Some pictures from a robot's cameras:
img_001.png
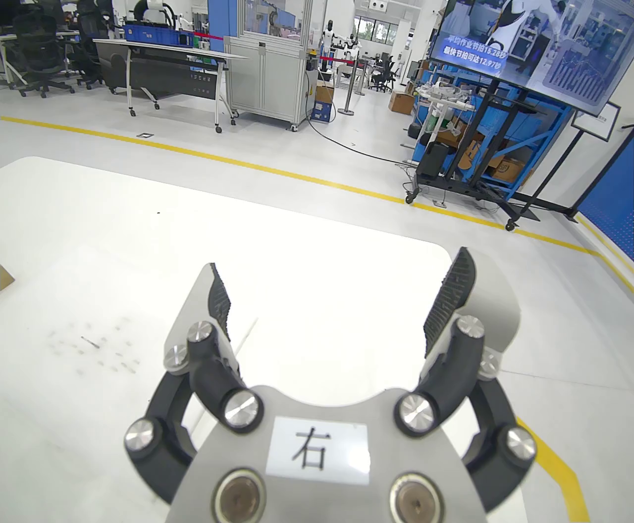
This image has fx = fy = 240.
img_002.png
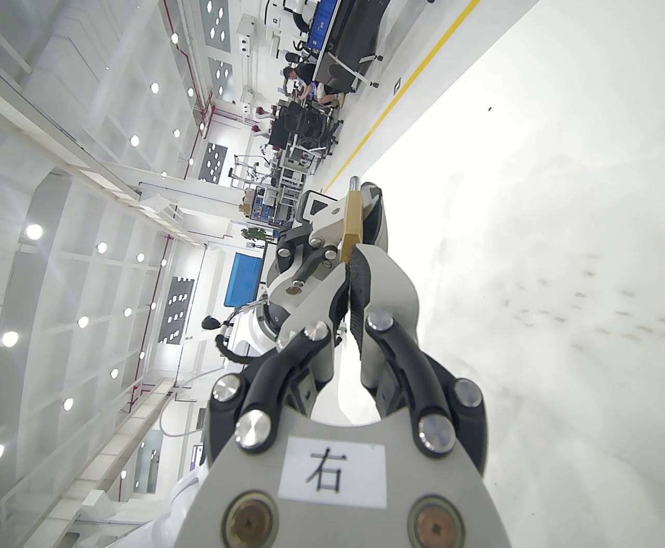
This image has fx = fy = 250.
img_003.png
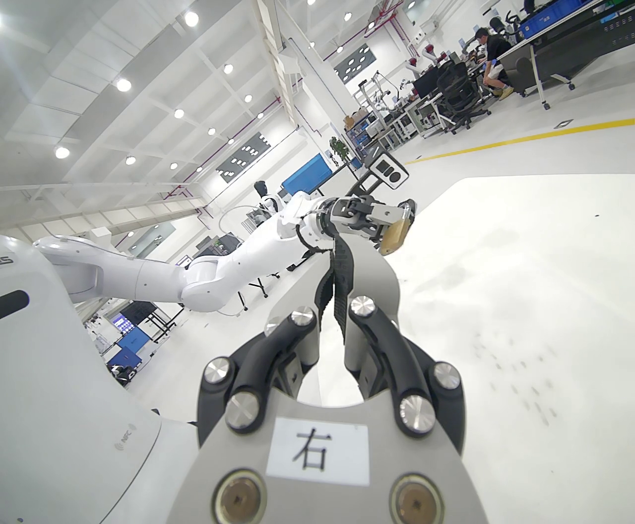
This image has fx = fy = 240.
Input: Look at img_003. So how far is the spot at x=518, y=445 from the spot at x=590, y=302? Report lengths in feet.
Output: roughly 0.5 ft
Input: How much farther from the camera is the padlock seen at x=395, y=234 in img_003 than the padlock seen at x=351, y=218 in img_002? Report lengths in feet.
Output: 0.4 ft
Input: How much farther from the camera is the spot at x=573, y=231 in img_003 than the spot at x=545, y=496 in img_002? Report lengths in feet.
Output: 0.5 ft
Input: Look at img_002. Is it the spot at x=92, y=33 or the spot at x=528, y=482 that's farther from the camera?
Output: the spot at x=92, y=33
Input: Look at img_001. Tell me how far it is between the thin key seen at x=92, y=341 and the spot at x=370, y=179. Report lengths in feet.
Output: roughly 7.9 ft
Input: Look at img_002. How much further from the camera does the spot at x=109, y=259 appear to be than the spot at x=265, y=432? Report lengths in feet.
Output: roughly 12.9 ft
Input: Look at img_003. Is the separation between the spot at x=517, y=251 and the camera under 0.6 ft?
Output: no
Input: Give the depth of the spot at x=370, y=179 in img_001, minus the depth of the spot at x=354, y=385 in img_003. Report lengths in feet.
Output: 6.6 ft
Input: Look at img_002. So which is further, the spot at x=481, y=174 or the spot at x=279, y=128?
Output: the spot at x=279, y=128
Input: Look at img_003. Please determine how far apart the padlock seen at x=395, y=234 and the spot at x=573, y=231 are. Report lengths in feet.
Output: roughly 0.9 ft
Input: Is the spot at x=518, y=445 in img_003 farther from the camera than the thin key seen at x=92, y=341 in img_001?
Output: no
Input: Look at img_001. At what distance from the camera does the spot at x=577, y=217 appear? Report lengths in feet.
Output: roughly 8.2 ft
